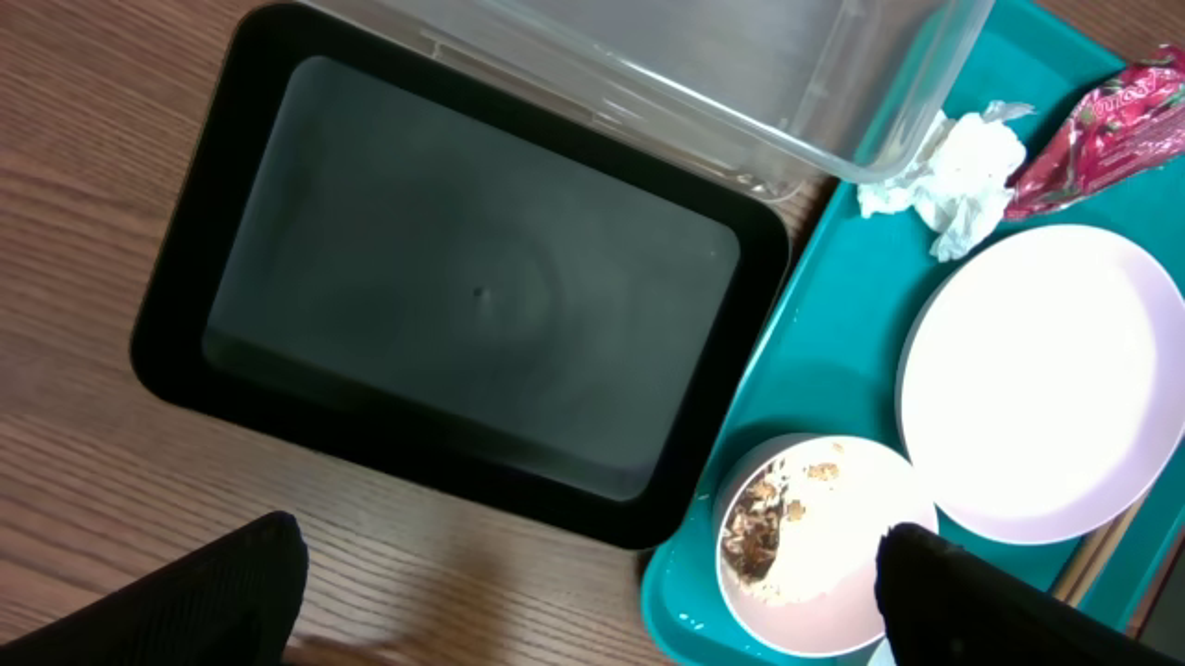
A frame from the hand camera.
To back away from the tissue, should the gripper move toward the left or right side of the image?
left
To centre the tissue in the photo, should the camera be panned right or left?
right
